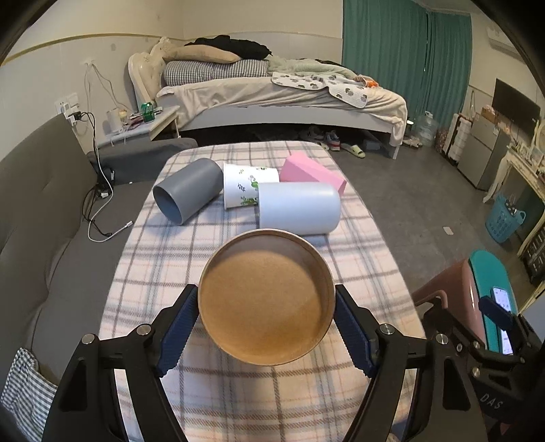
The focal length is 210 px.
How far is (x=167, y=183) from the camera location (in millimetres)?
266

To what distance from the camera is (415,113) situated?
2424 mm

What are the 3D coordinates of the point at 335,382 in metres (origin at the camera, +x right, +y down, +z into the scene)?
(0.068, 0.143, 0.155)

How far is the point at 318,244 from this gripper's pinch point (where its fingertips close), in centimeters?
16.1

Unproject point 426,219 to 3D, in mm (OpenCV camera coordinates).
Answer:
(1023, -86, 1038)

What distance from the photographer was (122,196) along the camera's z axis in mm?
697

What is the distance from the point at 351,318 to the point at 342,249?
0.197 meters

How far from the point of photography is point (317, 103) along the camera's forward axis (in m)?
1.239

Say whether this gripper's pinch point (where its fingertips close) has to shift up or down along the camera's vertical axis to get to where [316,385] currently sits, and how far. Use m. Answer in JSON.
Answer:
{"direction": "down", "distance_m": 0.109}

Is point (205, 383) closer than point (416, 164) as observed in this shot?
Yes

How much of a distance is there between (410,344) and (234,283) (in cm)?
9.1

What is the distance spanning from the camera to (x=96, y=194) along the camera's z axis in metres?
0.691

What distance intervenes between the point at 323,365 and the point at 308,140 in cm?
174.9

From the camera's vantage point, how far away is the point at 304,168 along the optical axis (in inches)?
12.00

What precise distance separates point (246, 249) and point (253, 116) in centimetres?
144.3

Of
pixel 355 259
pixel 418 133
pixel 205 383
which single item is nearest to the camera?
pixel 205 383

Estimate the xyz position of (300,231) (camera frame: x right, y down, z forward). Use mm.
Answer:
(45, -2, 261)

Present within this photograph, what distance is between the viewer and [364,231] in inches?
11.36

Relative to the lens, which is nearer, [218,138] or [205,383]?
[205,383]

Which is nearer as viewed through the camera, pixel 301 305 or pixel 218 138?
pixel 301 305

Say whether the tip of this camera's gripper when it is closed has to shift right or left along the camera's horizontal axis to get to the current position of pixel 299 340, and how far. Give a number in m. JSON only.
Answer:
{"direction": "right", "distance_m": 0.018}

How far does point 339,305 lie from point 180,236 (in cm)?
25.0

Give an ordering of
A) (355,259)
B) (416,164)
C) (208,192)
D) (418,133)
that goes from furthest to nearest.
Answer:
(418,133)
(416,164)
(208,192)
(355,259)

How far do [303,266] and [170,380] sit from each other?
17.7 cm

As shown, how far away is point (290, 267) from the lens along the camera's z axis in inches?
4.48

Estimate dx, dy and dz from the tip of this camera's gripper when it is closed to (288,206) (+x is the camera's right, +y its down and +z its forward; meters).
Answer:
(0.027, -0.065, 0.108)

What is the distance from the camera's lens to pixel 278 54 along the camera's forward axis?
6.465 ft
